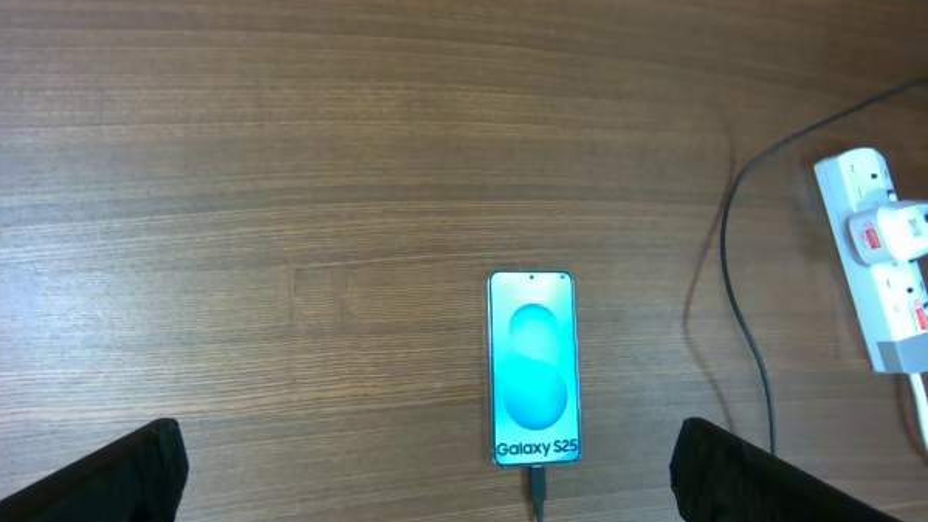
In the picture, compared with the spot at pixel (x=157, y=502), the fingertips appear higher.
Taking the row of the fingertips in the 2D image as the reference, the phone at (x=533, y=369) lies above it.
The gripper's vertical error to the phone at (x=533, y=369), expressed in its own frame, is 16.6 centimeters down.
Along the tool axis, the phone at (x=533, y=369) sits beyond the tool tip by 24.0 centimeters.
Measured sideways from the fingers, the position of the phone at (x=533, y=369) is 7.7 centimeters right.
